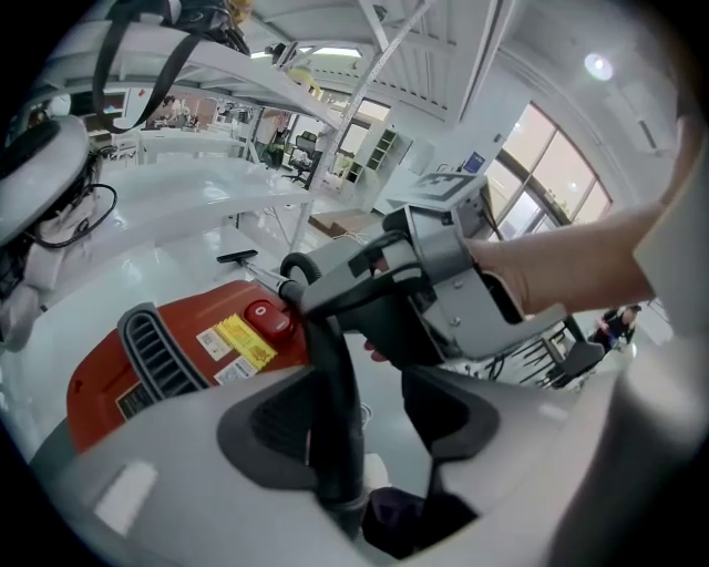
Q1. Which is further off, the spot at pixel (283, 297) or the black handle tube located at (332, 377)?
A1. The spot at pixel (283, 297).

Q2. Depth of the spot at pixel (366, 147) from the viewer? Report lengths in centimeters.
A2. 298 cm.

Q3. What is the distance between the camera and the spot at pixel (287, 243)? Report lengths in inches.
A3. 37 in.

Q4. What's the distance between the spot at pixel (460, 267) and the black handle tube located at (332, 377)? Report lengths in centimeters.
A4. 13 cm.

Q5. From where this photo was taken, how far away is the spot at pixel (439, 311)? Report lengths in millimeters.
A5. 108 mm.

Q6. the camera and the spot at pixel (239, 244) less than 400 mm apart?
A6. No.

